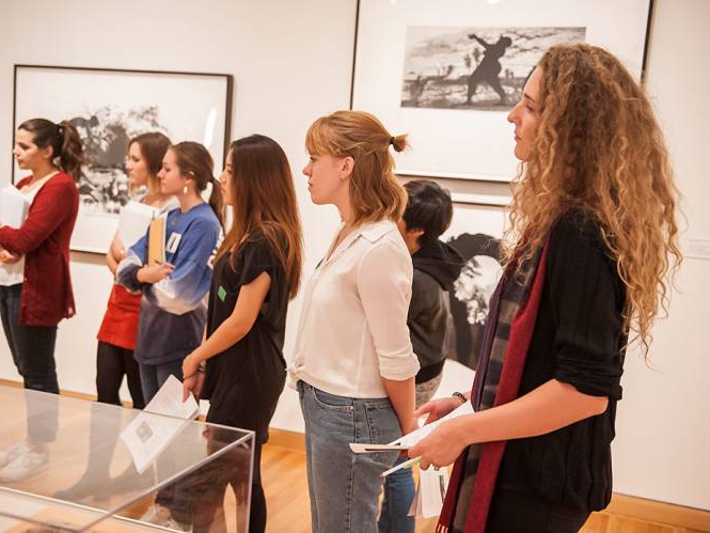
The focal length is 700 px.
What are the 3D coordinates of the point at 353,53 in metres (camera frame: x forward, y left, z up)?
(3.86, 0.01, 1.18)

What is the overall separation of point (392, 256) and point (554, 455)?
2.38 feet

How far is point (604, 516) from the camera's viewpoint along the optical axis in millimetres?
3589

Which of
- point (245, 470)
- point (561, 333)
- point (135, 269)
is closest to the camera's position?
point (561, 333)

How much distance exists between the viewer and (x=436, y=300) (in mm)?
2483

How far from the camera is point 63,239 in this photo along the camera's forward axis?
346 centimetres

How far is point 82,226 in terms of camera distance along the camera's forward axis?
14.9 feet

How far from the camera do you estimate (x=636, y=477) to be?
359 cm

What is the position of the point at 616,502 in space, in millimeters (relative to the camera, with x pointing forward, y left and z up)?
(3602, -1345, -1214)

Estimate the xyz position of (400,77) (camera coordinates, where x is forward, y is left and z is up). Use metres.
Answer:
(3.80, -0.25, 1.03)

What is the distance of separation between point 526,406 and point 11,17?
470 cm

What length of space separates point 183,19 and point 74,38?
80 centimetres

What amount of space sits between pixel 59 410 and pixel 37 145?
87.0 inches

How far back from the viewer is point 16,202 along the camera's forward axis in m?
3.39

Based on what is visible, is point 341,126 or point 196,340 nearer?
point 341,126

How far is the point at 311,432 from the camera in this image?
1.87m

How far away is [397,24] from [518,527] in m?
3.13

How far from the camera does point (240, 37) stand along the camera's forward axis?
4.14m

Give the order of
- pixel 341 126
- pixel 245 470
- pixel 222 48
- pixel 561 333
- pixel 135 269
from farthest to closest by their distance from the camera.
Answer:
pixel 222 48
pixel 135 269
pixel 341 126
pixel 245 470
pixel 561 333

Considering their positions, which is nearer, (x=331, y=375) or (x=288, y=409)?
(x=331, y=375)

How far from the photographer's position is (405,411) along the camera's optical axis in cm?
182

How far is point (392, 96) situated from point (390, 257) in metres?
2.25
